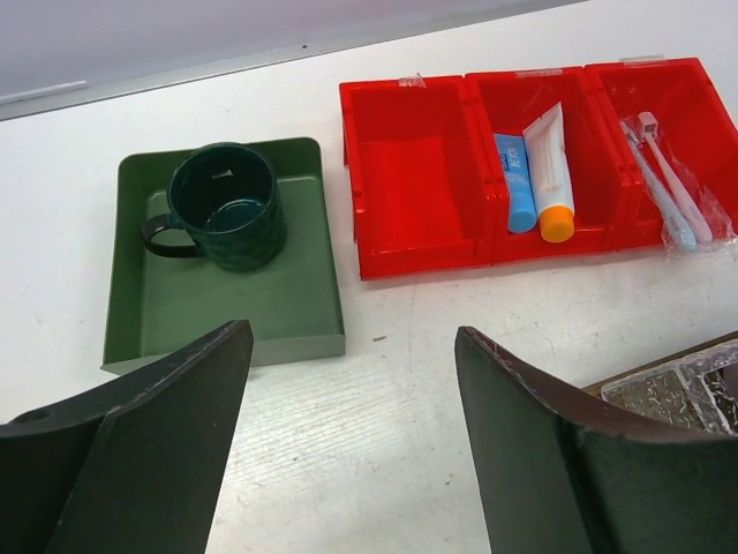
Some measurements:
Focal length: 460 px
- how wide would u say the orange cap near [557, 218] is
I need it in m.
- 0.03 m
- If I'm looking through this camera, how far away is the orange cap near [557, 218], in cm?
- 38 cm
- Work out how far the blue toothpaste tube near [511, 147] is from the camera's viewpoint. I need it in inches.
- 18 in
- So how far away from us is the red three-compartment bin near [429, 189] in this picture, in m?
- 0.46 m
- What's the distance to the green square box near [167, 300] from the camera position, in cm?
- 42 cm
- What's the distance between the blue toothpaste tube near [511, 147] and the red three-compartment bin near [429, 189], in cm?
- 9 cm
